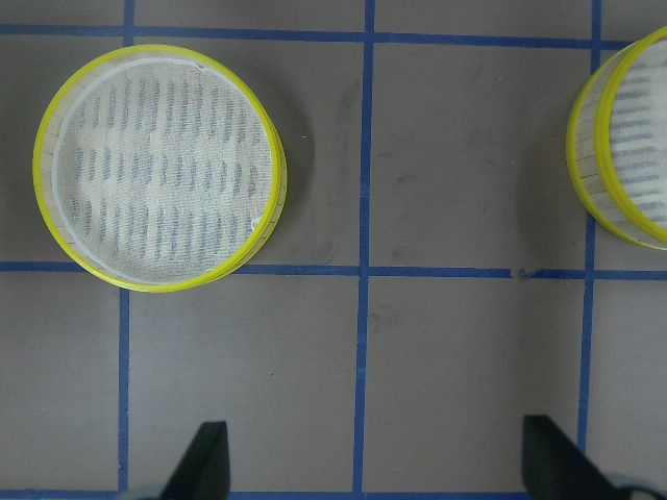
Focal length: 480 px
sensor-to-point at (92, 211) distance: 45 cm.
point-to-point distance the point at (426, 181)–the point at (614, 245): 21 cm.
the point at (592, 95) depth (from camera): 47 cm.
the point at (426, 181) z distance from camera: 50 cm.
distance between the point at (592, 95) and the point at (467, 51): 13 cm.
distance camera to the point at (201, 319): 49 cm.
